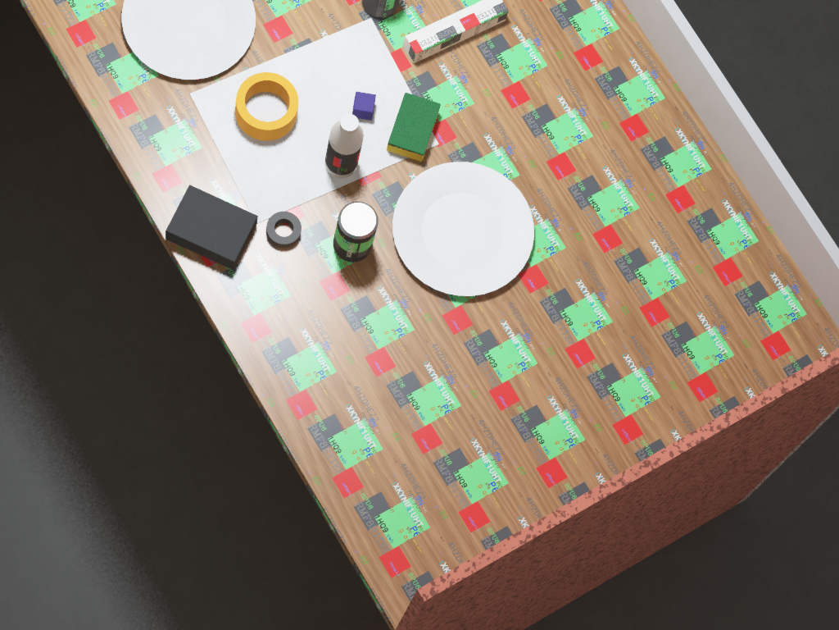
From this vantage point, how far off is the bottle at (344,147)? Answer in a sentence. -> The bottle at (344,147) lies at roughly 3.85 meters from the camera.
For this image, determine the depth of the point at (647,88). Answer in a sentence. -> Judging by eye, the point at (647,88) is 4.09 meters from the camera.
which of the point at (136,216) and the can at (355,231) does the camera see from farther away
Answer in a sentence. -> Comparing the point at (136,216) with the can at (355,231), the object at greater depth is the point at (136,216).
Work out whether the box at (211,227) or the point at (210,417) is the more distant one. Answer in a sentence. -> Checking the box at (211,227) against the point at (210,417), the farther from the camera turns out to be the point at (210,417).
Is the block at (364,105) out past 7.2 meters from the camera? True or false? -> False
What's the distance to the point at (162,607) from the camera position? Answer in a sentence. -> The point at (162,607) is at a depth of 4.65 meters.
From the camera, how far is the point at (199,225)? Answer in a sentence. -> The photo places the point at (199,225) at a depth of 3.88 meters.
Report the depth value at the point at (497,367). Answer in a sentence. -> The point at (497,367) sits 3.90 meters from the camera.
